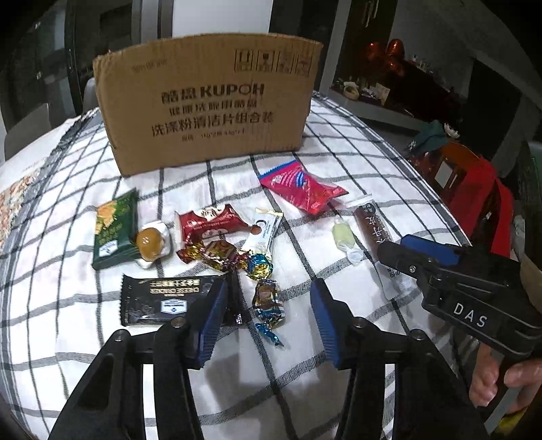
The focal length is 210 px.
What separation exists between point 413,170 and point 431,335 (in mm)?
281

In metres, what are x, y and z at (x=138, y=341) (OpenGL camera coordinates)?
(-0.053, -0.045, -0.063)

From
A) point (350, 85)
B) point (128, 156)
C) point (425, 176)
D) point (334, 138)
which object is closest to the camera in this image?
point (128, 156)

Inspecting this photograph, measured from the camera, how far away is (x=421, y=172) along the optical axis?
0.427 m

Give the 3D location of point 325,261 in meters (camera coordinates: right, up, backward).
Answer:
(0.048, -0.027, -0.171)

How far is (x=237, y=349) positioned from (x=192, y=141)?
20.5 cm

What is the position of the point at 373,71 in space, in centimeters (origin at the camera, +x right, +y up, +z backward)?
(129.1, 194.7, -175.9)

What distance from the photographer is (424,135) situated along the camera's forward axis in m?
0.398

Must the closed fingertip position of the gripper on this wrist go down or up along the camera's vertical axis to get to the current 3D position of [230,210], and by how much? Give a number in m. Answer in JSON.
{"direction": "up", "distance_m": 0.051}

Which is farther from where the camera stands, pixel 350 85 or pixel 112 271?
pixel 350 85

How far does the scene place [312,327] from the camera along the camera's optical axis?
136 millimetres

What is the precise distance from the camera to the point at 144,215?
17.9cm

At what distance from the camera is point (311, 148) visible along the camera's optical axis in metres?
0.281

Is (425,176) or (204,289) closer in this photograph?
(204,289)

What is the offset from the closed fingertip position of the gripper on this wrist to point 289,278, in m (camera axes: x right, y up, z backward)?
(0.017, -0.003, -0.028)

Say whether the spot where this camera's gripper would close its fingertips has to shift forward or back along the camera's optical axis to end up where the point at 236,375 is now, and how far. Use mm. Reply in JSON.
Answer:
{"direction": "back", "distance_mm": 20}

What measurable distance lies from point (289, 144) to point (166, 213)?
0.566 ft

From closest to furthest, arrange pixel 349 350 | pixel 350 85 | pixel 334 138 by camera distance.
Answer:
pixel 349 350
pixel 334 138
pixel 350 85

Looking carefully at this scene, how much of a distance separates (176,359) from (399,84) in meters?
3.176

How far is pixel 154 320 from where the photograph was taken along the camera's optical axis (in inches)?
4.62

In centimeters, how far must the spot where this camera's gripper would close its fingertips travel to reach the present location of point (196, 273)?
5.9

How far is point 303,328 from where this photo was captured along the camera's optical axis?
0.135 m

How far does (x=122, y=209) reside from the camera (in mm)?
164

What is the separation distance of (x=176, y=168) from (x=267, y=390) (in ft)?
0.779

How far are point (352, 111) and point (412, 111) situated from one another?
1.328 metres

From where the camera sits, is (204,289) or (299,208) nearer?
(204,289)

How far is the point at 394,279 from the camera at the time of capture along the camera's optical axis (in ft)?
0.507
